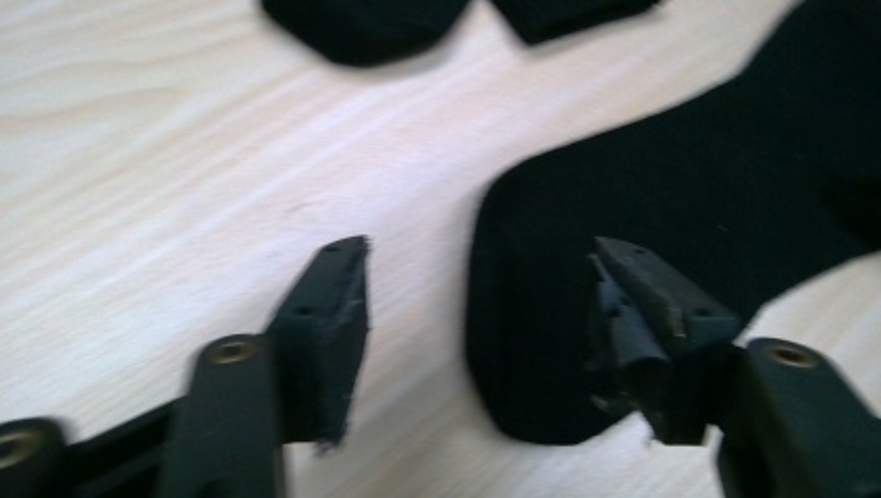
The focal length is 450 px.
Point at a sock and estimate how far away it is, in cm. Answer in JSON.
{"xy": [732, 183], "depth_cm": 16.5}
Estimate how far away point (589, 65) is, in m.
0.181
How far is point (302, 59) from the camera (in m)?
0.163
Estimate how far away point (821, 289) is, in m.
0.157
